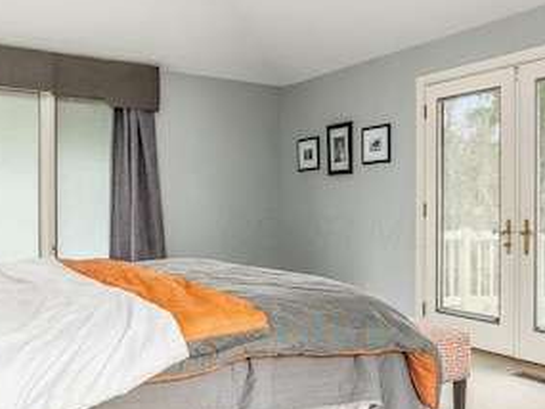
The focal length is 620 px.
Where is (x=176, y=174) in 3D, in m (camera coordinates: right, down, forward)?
(-0.83, -0.26, 5.68)

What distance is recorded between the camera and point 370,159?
5.12 meters

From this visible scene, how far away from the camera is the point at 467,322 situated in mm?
4243

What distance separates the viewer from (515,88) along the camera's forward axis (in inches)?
153

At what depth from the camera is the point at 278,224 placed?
6185 millimetres

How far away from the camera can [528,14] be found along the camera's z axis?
12.5 feet

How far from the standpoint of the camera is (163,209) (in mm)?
5589

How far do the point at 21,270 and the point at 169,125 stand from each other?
10.8ft

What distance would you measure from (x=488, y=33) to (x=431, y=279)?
1.80m

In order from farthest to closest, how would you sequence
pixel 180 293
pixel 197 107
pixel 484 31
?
pixel 197 107, pixel 484 31, pixel 180 293

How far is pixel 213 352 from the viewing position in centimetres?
175

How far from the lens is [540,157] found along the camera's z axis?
12.3 ft

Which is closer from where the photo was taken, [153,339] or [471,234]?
[153,339]

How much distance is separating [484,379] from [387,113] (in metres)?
2.32

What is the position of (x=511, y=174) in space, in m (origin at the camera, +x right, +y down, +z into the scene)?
(1.54, -0.19, 3.89)

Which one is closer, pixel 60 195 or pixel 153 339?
pixel 153 339

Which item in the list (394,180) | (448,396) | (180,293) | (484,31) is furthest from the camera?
(394,180)

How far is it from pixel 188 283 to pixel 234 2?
11.0 ft

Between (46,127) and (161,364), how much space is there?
3.93 m

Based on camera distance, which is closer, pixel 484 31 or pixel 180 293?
pixel 180 293

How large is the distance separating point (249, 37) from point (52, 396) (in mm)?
4374

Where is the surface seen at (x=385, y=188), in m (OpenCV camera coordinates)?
(0.92, -0.13, 4.99)

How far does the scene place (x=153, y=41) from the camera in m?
5.23
